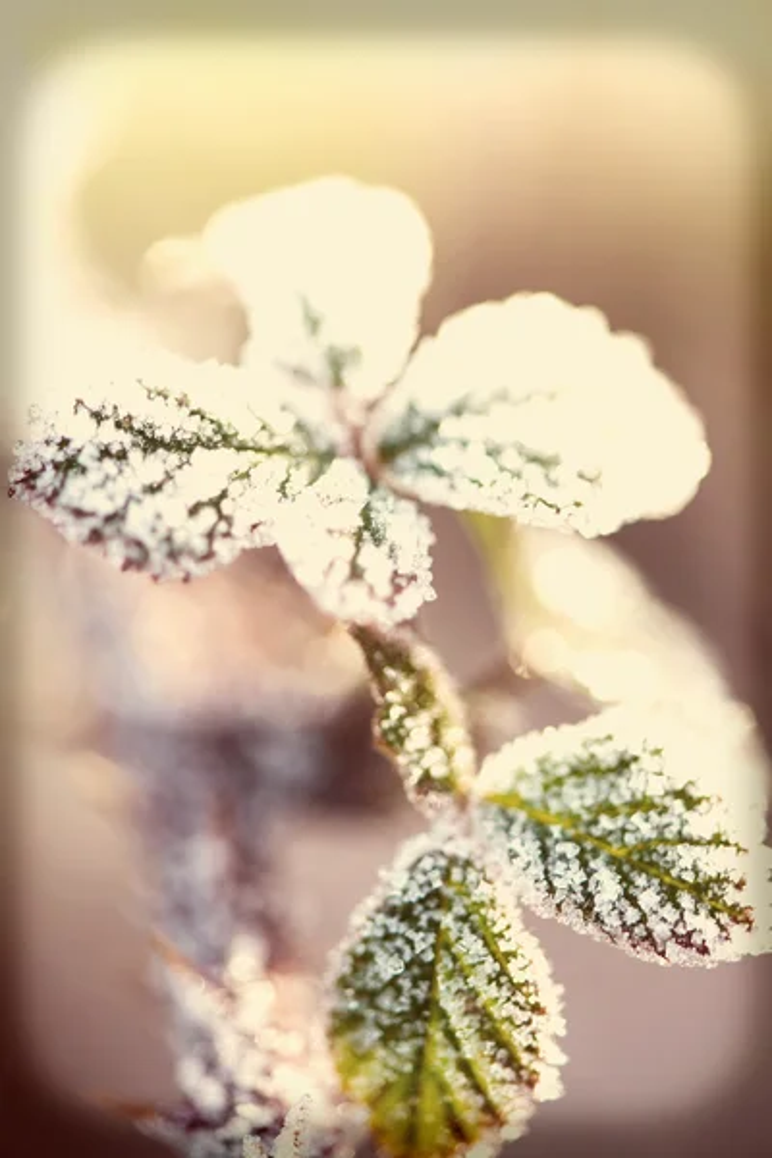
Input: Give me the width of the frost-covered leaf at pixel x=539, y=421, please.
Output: Somewhere near 2.5cm.
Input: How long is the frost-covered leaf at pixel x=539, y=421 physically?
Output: I'd guess 3.6cm.
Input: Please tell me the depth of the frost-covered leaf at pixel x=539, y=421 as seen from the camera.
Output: Estimated at 18.7cm.
